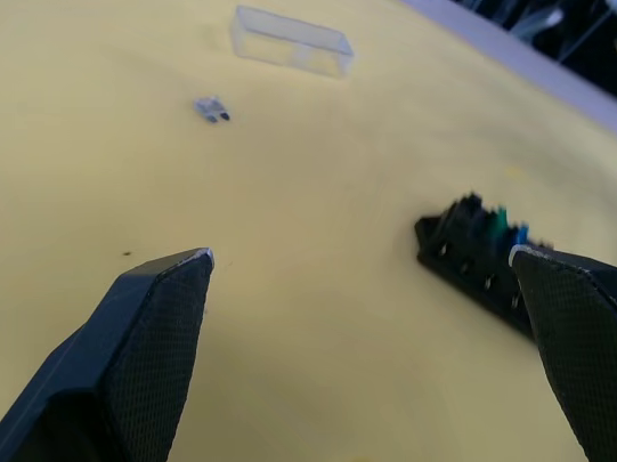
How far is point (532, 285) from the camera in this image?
9.5 cm

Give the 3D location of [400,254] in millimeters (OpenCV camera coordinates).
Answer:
(51, 13, 249)

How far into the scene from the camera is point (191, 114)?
0.846ft

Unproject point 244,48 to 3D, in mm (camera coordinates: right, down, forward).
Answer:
(-46, -131, 321)

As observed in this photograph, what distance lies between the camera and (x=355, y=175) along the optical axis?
280mm

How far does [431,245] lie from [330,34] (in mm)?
216

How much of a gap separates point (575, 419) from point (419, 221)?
186 mm

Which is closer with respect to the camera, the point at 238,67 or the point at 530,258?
the point at 530,258

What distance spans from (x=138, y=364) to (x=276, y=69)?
29.6 centimetres

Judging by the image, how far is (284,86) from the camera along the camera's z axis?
0.316 meters

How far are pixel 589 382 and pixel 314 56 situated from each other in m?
0.318

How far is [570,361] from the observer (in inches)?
3.12

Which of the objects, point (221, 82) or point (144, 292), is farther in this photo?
point (221, 82)

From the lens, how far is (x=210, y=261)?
102 mm

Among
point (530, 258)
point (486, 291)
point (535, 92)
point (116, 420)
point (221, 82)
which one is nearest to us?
point (116, 420)

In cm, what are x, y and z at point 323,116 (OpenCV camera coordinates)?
(1.0, -7.9, 31.0)

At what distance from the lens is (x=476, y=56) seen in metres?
0.529

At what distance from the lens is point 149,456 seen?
0.070m

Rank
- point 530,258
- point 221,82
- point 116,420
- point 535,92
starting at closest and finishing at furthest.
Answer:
point 116,420 < point 530,258 < point 221,82 < point 535,92

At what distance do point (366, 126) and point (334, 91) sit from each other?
0.040 meters

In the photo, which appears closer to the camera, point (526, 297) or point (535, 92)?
point (526, 297)

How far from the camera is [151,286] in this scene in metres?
0.073
